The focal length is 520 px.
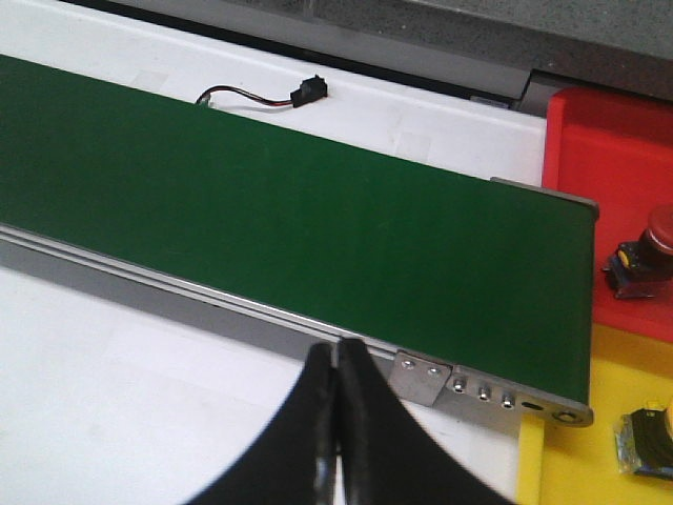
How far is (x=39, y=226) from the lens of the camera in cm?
34.4

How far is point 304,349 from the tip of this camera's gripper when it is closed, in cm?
26.5

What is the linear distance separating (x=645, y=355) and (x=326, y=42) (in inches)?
16.07

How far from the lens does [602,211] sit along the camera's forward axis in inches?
17.98

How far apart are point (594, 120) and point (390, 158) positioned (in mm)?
243

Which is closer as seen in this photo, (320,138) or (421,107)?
(320,138)

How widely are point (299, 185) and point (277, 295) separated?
9.0cm

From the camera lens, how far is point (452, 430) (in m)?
0.347

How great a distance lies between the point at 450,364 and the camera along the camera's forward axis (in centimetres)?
30.1

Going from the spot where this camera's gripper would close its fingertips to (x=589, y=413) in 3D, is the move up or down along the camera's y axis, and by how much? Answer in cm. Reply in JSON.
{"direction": "down", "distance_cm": 6.4}

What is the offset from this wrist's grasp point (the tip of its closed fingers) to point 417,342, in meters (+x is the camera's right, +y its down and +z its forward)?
(0.047, 0.028, 0.191)

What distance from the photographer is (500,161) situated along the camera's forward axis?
19.13 inches

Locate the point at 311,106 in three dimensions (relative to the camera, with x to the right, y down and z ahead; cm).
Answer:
(-2.1, -13.5, 52.3)

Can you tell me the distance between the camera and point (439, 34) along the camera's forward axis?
0.483 meters

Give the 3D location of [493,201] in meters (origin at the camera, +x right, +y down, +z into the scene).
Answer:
(0.115, -0.028, 0.370)

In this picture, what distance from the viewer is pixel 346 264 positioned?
1.102 feet

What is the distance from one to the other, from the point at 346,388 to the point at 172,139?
342mm

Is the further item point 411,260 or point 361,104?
point 361,104

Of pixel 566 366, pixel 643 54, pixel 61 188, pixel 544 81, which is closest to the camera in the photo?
pixel 566 366

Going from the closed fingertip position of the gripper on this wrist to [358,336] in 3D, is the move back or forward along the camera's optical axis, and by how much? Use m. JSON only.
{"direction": "forward", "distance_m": 0.193}

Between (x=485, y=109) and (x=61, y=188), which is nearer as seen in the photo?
(x=61, y=188)

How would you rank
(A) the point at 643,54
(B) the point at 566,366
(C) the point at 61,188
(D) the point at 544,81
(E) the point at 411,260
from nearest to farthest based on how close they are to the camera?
(B) the point at 566,366
(E) the point at 411,260
(C) the point at 61,188
(A) the point at 643,54
(D) the point at 544,81

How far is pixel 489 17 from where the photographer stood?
18.02 inches

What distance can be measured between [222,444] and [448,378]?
0.151 m

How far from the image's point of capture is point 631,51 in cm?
43.9

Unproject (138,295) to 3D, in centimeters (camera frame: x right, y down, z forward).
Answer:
(-14.8, 4.2, 39.6)

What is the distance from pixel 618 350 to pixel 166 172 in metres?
0.347
